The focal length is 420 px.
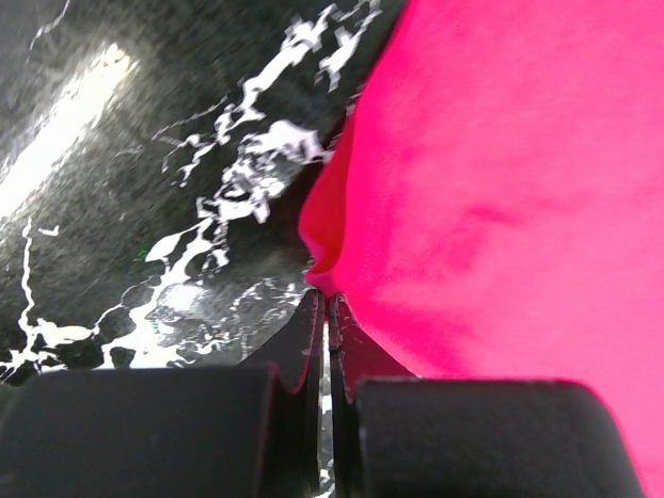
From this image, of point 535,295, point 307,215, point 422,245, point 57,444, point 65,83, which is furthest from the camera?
point 535,295

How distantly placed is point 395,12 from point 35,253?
0.553 ft

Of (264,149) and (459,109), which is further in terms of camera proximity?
(459,109)

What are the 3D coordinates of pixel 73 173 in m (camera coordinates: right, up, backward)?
(-0.094, 0.028, -0.150)

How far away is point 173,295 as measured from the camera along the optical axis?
175mm

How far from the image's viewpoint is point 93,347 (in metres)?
0.17

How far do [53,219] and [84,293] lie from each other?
3.1 cm

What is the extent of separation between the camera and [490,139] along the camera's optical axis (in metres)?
0.20

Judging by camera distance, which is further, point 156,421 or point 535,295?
point 535,295

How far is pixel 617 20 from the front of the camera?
7.79 inches

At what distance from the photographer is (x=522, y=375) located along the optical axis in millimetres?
262

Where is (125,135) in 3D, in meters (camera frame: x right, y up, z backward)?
(-0.076, 0.041, -0.152)

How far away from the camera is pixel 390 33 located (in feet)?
0.56

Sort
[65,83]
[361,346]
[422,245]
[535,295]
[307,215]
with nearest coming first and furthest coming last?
[361,346]
[65,83]
[307,215]
[422,245]
[535,295]

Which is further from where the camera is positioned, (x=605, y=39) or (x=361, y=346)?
(x=605, y=39)

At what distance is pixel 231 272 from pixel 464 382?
15.6 centimetres

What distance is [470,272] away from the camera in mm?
225

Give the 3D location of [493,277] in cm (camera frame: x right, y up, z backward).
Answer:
(9.0, -1.6, -23.0)

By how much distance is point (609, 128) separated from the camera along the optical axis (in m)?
0.22

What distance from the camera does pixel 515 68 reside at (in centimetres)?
19.0

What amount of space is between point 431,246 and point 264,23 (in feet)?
0.42

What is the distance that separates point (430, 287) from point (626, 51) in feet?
0.50

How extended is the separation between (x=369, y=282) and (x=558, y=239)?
114 mm
